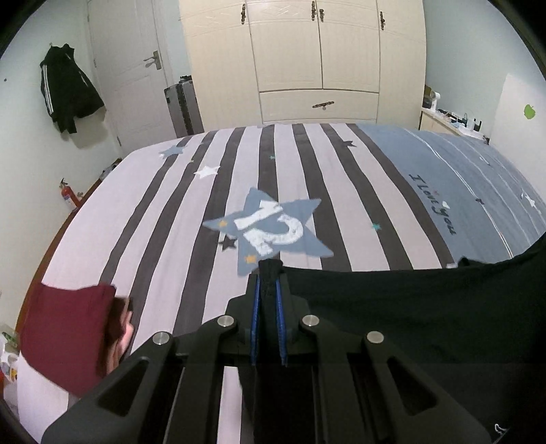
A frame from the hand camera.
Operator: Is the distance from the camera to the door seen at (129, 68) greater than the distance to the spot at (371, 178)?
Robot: Yes.
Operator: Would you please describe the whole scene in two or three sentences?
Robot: This is a bedroom with a large bed covered in a striped bedspread, and a dark garment fills much of the foreground. A cream wardrobe stands against the back wall, with a white door and a dark suitcase to its left. A black jacket hangs on the left wall.
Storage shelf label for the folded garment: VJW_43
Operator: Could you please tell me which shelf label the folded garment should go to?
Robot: The folded garment should go to the shelf labelled VJW_43.
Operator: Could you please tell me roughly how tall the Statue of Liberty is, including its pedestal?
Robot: The Statue of Liberty is about 93 metres tall from the ground to the tip of the torch.
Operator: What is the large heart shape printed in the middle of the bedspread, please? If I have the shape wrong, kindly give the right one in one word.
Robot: Star
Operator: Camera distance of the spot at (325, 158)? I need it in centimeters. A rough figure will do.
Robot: 48cm.
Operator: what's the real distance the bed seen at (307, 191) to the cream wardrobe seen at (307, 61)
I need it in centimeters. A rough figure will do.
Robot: 105cm.
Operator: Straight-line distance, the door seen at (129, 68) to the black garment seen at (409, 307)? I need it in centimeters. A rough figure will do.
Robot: 233cm.
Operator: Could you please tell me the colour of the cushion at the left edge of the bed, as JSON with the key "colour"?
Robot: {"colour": "dark red"}
